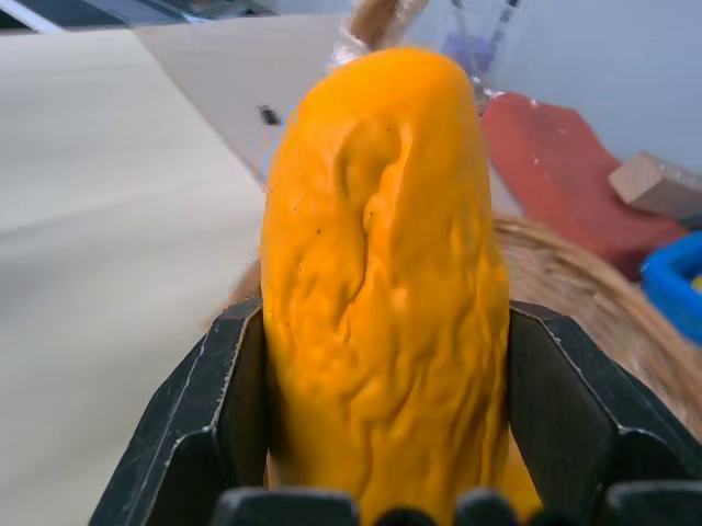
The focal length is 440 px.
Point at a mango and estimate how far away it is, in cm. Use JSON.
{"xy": [384, 286], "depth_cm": 7.1}
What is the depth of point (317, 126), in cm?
7.7
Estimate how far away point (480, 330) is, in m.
0.075
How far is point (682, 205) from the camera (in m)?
0.401
